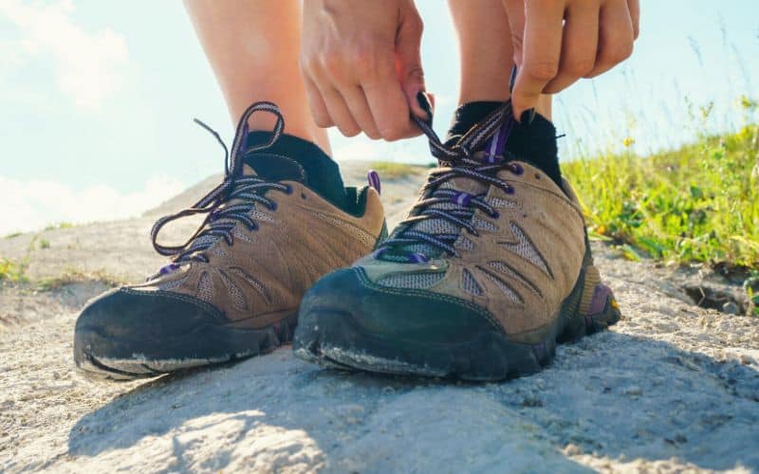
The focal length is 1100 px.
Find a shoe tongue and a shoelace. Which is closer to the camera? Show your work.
Shoe tongue: at (446, 206), depth ≈ 70.6 cm
Shoelace: at (224, 196), depth ≈ 80.3 cm
Depths: 70.6 < 80.3
Answer: shoe tongue
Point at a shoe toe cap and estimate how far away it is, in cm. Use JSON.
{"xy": [391, 311], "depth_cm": 63.3}
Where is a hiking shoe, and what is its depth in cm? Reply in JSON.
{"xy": [464, 275], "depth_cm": 66.3}
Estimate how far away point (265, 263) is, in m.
0.768
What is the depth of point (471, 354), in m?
0.638
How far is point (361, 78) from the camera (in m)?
0.662
